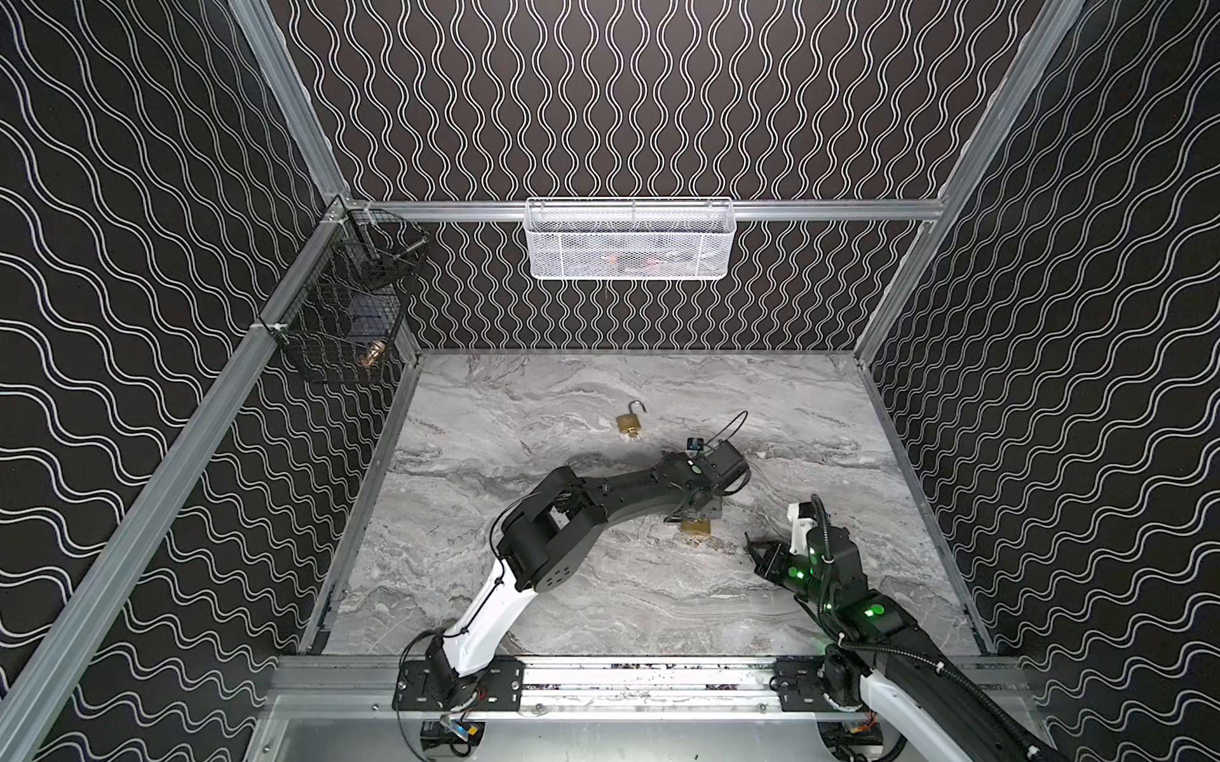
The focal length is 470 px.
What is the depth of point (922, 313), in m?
1.04
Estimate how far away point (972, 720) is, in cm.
49.4
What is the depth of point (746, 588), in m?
0.86
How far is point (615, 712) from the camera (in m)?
0.75
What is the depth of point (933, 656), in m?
0.56
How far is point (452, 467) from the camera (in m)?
1.01
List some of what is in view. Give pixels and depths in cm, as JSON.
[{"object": "small brass padlock", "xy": [629, 425], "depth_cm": 106.9}, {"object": "aluminium base rail", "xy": [654, 690], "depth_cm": 76.5}]
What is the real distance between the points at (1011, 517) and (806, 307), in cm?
60.5
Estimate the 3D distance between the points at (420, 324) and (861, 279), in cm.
107.8
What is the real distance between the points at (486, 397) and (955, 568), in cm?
105.7
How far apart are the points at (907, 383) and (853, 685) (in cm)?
70.0
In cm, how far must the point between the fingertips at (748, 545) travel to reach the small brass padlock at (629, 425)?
36.0
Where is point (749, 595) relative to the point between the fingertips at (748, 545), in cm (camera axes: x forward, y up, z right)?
-1.0, -8.7, -0.1
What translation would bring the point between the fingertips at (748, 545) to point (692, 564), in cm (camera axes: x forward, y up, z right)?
2.4, -4.4, -9.7
